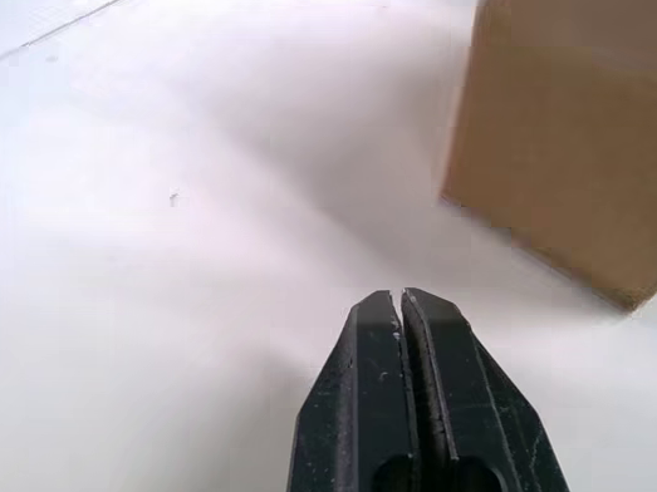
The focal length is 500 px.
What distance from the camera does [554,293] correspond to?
12.4 centimetres

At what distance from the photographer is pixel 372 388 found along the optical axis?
65 millimetres

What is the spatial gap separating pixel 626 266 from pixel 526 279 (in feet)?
0.077

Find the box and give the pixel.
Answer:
[608, 129]

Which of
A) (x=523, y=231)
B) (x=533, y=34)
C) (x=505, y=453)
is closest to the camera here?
(x=505, y=453)

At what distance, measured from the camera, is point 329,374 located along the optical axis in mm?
69

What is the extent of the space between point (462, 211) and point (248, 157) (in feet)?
0.220

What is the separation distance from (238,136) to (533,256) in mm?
97

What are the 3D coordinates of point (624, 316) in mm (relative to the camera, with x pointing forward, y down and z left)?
(119, 18, -74)

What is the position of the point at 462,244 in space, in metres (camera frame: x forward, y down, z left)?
(0.133, -0.001, -0.036)

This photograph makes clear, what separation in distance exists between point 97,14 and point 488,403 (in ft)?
0.732

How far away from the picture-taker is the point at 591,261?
119 mm

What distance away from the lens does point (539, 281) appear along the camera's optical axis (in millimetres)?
126

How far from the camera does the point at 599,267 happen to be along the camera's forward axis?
0.119 metres

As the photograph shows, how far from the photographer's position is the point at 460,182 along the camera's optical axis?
133mm

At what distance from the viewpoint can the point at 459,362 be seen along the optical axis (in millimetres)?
67

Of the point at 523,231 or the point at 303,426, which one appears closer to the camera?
the point at 303,426

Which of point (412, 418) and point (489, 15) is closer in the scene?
point (412, 418)
